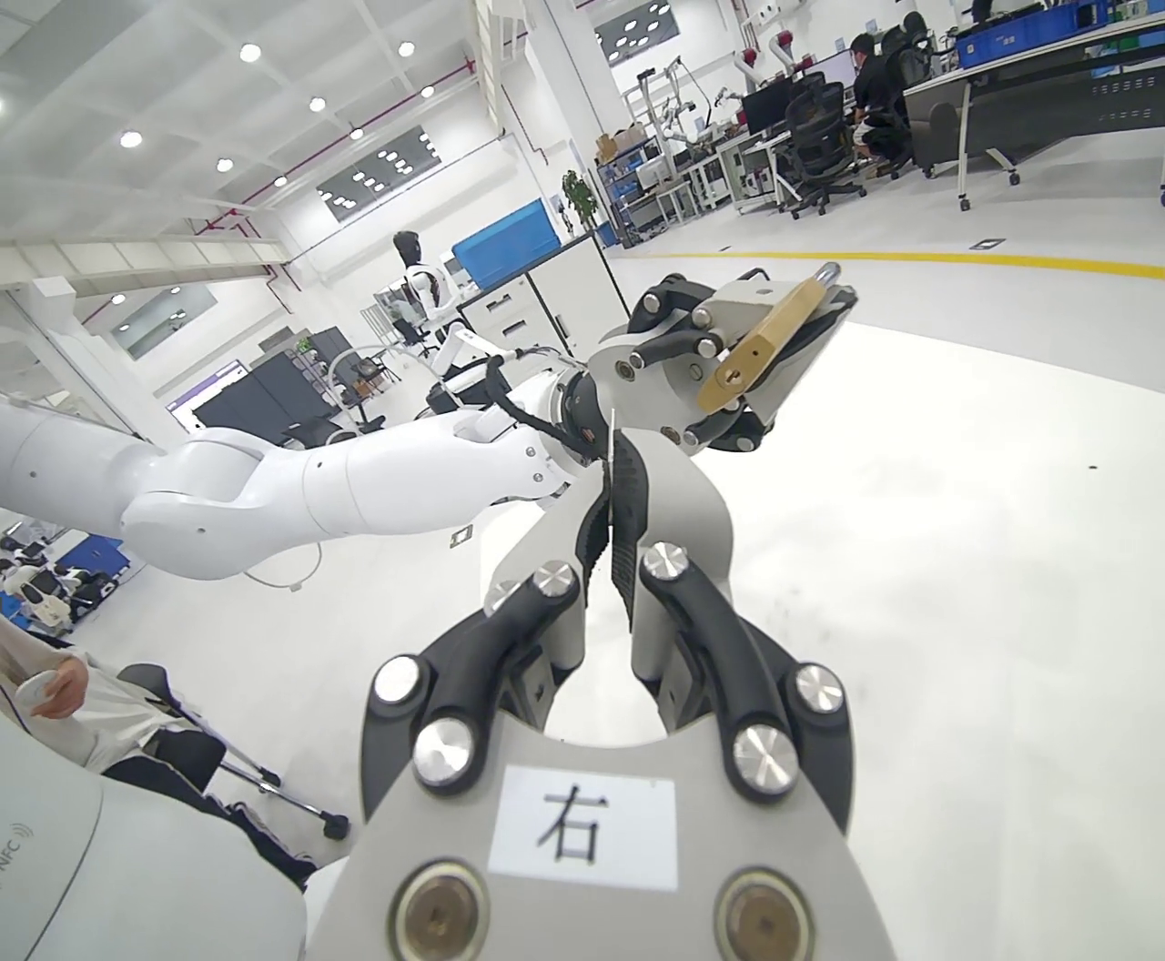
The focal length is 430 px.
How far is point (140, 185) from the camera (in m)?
4.207
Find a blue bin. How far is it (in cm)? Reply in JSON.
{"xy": [499, 251], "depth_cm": 221.5}
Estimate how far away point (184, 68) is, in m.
3.306
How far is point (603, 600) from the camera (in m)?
0.427
